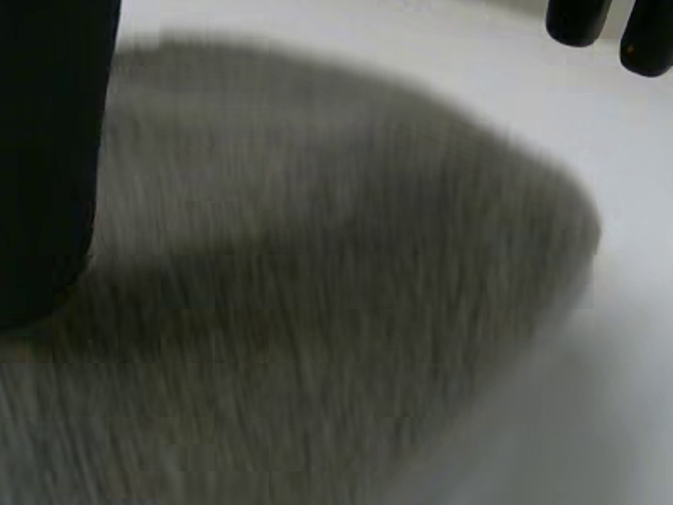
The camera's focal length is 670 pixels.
<question>Does the camera see the spot at pixel (355, 14) from a shorter distance than the spot at pixel (606, 81)?</question>
<answer>no</answer>
<question>From the camera, how far is the spot at pixel (612, 29)? [cm]</question>
<answer>about 63.3 cm</answer>
<question>What distance separates the spot at pixel (575, 70) from the camera? [cm]</question>
<answer>about 53.3 cm</answer>
<question>What's the distance from my viewpoint to the spot at pixel (531, 48)? [cm]</question>
<answer>about 57.8 cm</answer>
<question>Using depth, how far is the spot at pixel (575, 70) from the spot at pixel (612, 29)? [cm]</question>
<answer>about 14.3 cm</answer>
